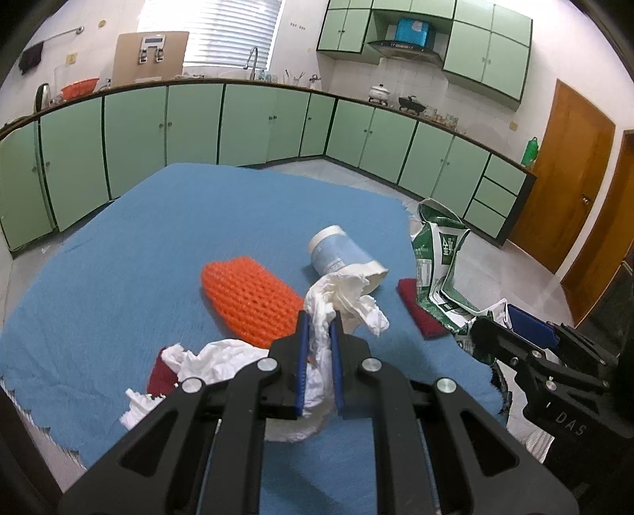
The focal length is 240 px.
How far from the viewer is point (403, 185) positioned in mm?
2202

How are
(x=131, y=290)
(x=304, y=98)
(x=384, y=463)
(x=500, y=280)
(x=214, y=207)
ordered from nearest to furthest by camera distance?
(x=384, y=463) < (x=131, y=290) < (x=214, y=207) < (x=500, y=280) < (x=304, y=98)

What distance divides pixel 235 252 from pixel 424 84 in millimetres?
2912

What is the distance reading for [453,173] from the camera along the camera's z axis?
1.842 metres

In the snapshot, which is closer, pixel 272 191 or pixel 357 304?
pixel 357 304

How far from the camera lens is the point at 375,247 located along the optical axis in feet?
1.112

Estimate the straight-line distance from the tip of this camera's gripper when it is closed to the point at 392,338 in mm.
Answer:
119

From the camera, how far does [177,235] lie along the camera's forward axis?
0.278 metres

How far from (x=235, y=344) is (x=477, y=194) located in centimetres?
228.6

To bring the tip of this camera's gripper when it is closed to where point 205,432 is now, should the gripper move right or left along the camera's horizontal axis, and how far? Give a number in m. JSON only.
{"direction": "left", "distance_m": 0.034}

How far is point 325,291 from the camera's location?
0.418ft

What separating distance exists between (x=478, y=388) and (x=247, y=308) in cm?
23.1

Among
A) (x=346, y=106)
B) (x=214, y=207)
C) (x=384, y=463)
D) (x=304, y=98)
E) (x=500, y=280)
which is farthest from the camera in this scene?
(x=346, y=106)

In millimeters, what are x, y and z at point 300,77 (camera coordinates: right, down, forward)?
(-215, -2132, 2257)

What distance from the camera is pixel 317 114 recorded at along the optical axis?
2.170 metres

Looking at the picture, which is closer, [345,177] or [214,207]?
[214,207]

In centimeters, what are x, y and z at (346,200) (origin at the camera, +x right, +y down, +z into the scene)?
(5.1, -11.2, 44.9)

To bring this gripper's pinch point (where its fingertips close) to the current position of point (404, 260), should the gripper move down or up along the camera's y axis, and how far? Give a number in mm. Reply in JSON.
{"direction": "up", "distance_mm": 34}

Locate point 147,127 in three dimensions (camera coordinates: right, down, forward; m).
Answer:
(-1.063, -0.819, 1.054)

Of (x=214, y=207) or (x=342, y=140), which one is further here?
(x=342, y=140)

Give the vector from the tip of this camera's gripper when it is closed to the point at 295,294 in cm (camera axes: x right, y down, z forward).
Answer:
(-2.0, -0.5, 7.7)

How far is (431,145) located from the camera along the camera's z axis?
6.108ft

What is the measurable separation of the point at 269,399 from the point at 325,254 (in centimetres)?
17.9

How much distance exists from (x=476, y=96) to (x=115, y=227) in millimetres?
2964

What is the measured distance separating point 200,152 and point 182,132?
0.751ft

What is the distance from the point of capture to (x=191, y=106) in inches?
47.58

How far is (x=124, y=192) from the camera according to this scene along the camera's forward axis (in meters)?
1.161
